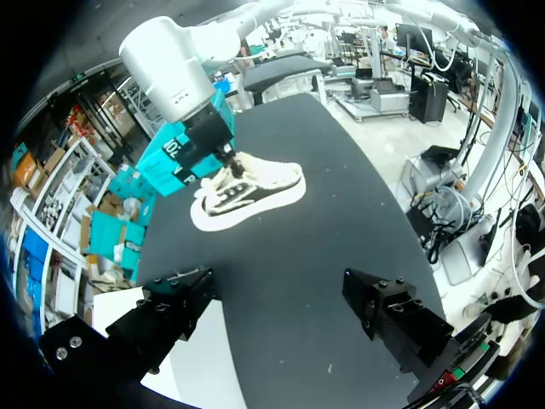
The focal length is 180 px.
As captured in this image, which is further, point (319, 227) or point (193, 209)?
point (193, 209)

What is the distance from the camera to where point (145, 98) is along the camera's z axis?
2543 mm

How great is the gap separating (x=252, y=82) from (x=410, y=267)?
1.479m

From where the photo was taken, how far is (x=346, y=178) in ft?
1.203

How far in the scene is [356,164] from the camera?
38.0 centimetres

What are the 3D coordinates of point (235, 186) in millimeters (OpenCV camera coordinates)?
(-74, -41, 306)

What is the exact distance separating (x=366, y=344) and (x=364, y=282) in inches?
8.34

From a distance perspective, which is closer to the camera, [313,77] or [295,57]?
[313,77]

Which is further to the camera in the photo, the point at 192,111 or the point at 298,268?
the point at 298,268

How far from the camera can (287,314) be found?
251mm

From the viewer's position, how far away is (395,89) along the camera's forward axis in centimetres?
134.4

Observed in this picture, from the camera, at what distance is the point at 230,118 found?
64.6cm

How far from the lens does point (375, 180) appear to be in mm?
343

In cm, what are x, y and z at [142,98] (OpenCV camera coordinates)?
(-295.7, -243.4, 251.6)

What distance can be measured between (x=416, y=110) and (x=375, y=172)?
2.057 meters

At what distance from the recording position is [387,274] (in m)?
0.237

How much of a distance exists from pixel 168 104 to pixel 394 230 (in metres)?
0.424
